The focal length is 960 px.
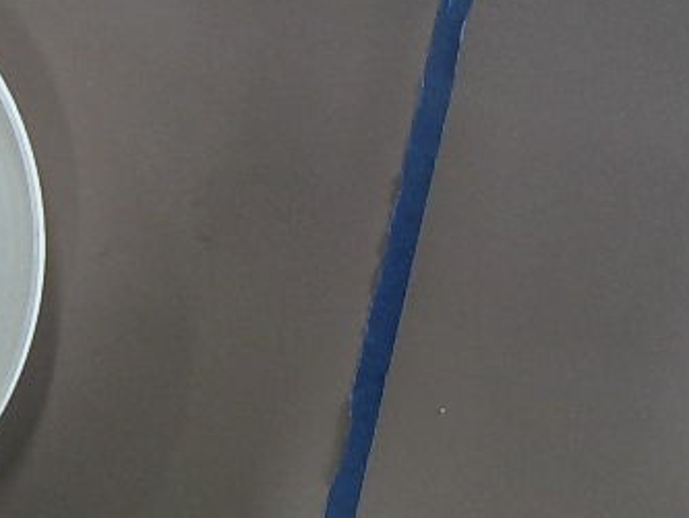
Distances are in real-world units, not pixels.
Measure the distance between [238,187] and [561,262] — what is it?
10.7 cm

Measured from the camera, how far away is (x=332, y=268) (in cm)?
31.1

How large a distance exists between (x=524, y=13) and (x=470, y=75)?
0.085 feet

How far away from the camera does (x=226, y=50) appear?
31.0cm

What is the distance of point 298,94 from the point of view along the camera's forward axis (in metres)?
0.309

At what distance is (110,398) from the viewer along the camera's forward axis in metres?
0.317

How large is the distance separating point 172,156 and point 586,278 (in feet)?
0.459

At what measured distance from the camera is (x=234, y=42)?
31.0 cm

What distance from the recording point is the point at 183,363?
315 millimetres

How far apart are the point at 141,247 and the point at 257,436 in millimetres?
73

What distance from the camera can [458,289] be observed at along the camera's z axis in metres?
0.310

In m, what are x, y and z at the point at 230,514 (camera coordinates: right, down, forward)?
(-0.037, 0.084, 0.316)

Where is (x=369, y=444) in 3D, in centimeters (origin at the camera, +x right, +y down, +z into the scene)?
(0.8, 6.1, 31.3)

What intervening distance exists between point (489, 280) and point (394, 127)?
0.191ft

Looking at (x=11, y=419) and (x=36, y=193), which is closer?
(x=36, y=193)

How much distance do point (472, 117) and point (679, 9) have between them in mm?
74

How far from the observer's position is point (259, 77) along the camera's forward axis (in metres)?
0.310

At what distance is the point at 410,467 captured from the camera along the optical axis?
313 millimetres

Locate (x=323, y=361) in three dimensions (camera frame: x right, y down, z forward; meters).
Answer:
(-0.007, 0.033, 0.313)
